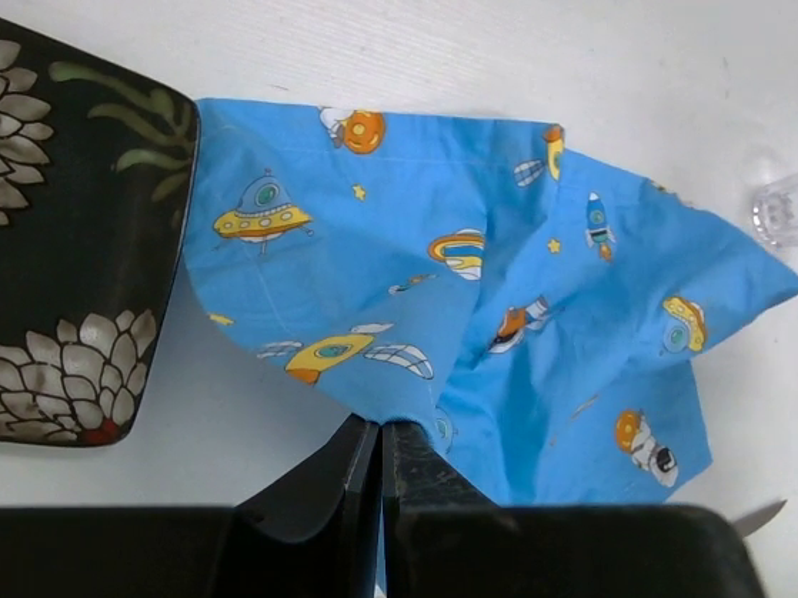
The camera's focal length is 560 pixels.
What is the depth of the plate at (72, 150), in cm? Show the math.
Actual size ≈ 19.6 cm
Opposite edges: (70, 47), (70, 444)
Size in the image = 444 − 47 = 397 px
Distance = focal length × actual size / size in the image = 560 × 19.6 / 397 = 27.6 cm
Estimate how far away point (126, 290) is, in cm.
28.9
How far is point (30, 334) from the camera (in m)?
0.273
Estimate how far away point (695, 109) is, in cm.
52.4
